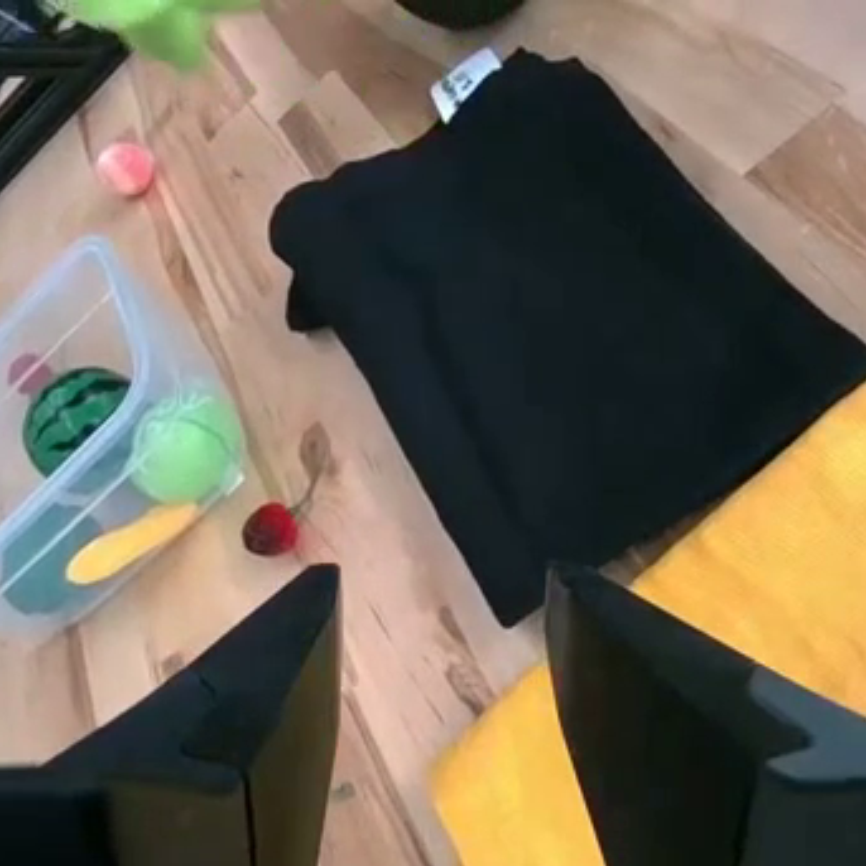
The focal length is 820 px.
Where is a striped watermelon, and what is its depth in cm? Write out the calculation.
Position in the image: (77, 402)
Endpoints: (26, 450), (109, 372)
Span in the image = sqrt((109 - 26)^2 + (450 - 372)^2) = 114 px
Actual span: about 5.2 cm
Depth = focal length * actual span / span in the image = 820 * 5.2 / 114 = 37.4 cm
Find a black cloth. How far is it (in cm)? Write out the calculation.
Position in the image: (599, 362)
Endpoints: (392, 425), (705, 202)
Span in the image = sqrt((705 - 392)^2 + (425 - 202)^2) = 384 px
Actual span: about 13.9 cm
Depth = focal length * actual span / span in the image = 820 * 13.9 / 384 = 29.7 cm
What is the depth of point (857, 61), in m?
0.288
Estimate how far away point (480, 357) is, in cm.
31.4
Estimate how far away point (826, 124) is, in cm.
28.6
